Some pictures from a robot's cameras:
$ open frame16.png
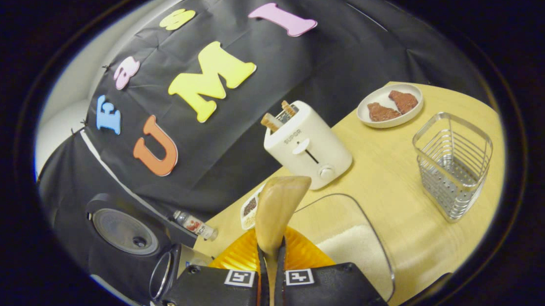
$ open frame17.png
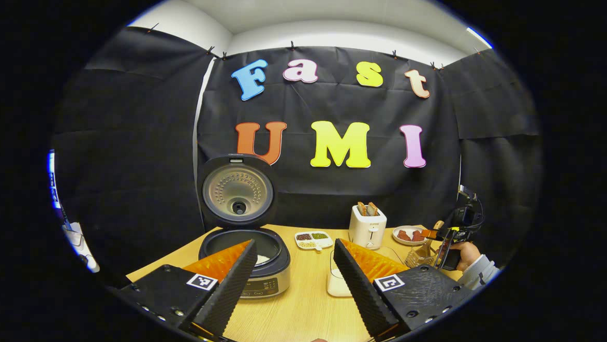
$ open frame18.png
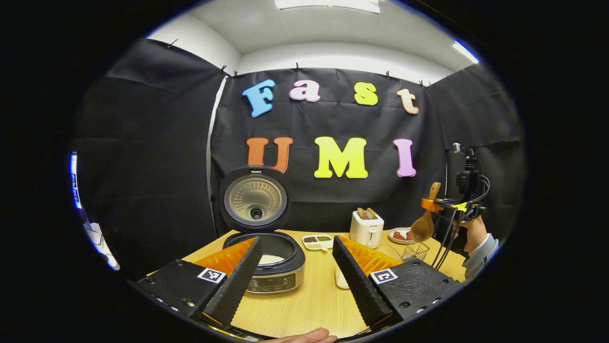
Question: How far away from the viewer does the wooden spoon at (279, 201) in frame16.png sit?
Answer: ~9.2 centimeters

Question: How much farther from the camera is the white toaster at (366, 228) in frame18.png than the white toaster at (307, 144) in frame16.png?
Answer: 29.4 centimeters

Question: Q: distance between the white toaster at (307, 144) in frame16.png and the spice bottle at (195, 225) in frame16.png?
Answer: ~48.4 centimeters

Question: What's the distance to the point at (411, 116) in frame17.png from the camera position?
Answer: ~83.1 centimeters

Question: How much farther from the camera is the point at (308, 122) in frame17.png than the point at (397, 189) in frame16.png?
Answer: 72.7 centimeters

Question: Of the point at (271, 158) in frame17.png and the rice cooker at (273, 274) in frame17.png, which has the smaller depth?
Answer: the rice cooker at (273, 274) in frame17.png

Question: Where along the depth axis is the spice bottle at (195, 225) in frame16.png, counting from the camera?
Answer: ~45.2 centimeters

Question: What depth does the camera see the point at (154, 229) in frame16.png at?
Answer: ~22.8 centimeters

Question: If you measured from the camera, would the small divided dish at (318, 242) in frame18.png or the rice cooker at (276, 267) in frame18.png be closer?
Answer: the rice cooker

